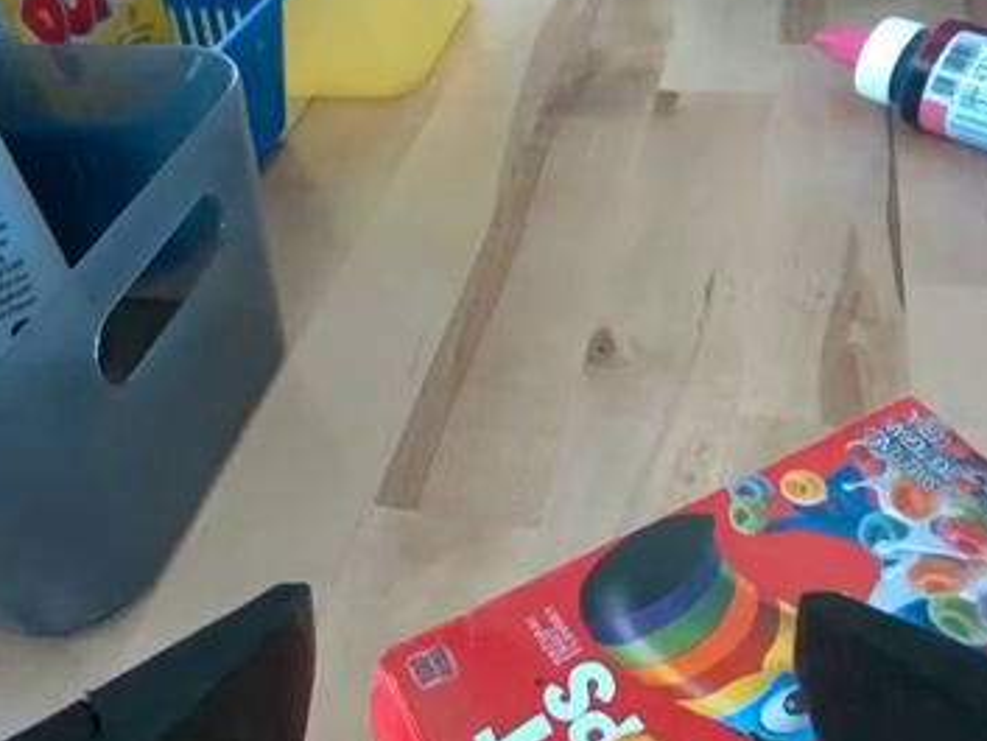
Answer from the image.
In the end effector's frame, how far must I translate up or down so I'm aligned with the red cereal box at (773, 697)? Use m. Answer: Go 0.03 m down.
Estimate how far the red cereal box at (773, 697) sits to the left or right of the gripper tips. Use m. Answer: My estimate is 0.04 m right.
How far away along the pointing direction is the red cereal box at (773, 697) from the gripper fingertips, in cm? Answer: Approx. 3 cm.
